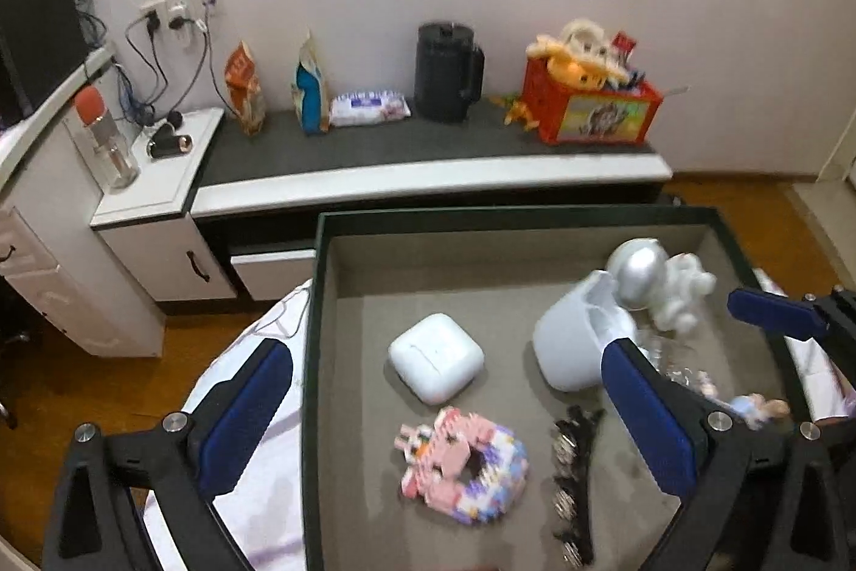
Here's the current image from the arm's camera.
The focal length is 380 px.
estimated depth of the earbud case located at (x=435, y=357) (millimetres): 184
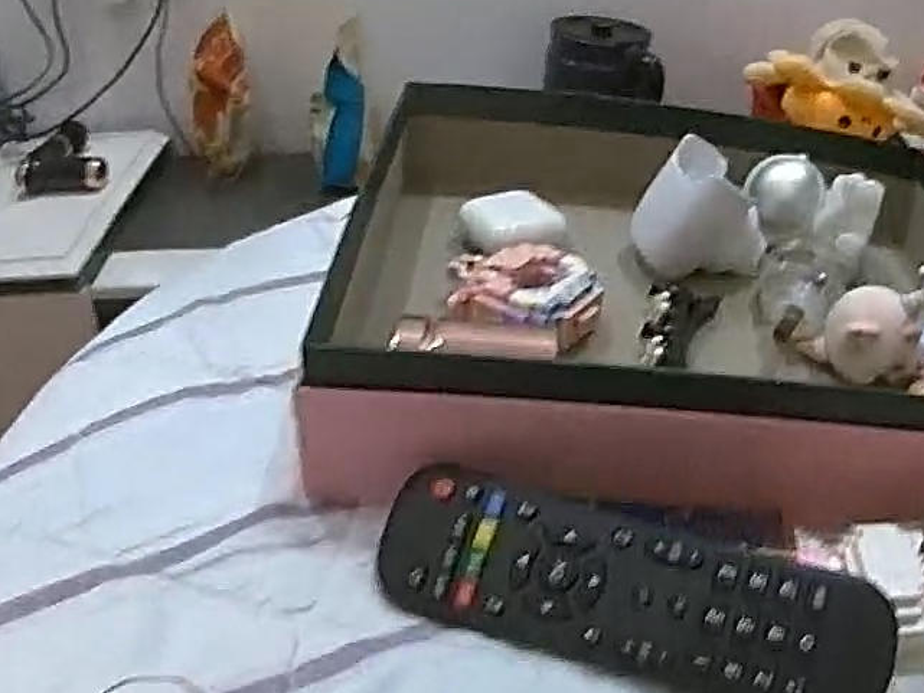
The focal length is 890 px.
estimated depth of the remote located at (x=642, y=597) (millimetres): 242
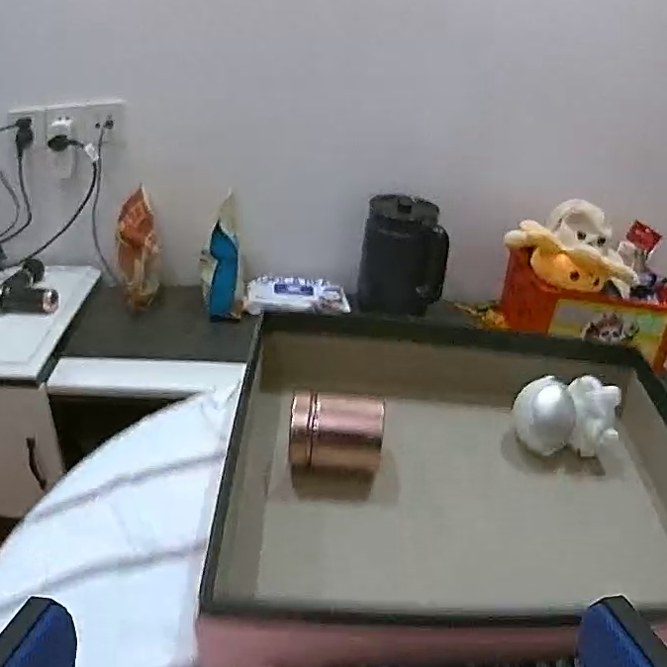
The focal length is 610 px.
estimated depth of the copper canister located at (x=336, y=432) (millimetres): 353
